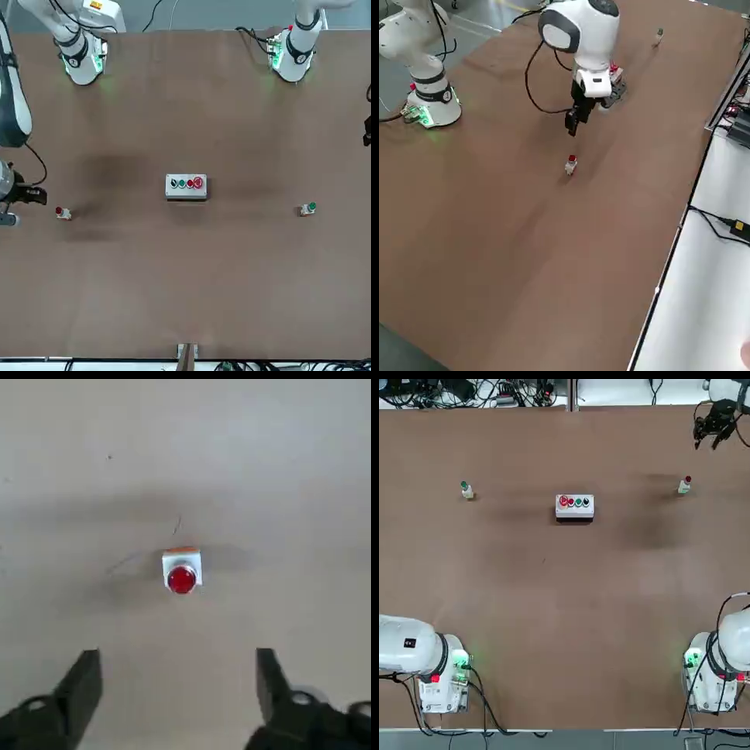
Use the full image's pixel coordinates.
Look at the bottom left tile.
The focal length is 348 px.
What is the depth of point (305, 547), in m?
0.38
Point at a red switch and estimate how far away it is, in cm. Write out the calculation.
Pixel: (183, 579)
Endpoints: (168, 579), (195, 579)
Size in pixels = 195 - 168 = 27 px
Real size: about 2.4 cm
Depth = focal length * real size / size in pixels = 348 * 2.4 / 27 = 30.9 cm
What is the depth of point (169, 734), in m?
0.42
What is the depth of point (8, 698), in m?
0.41
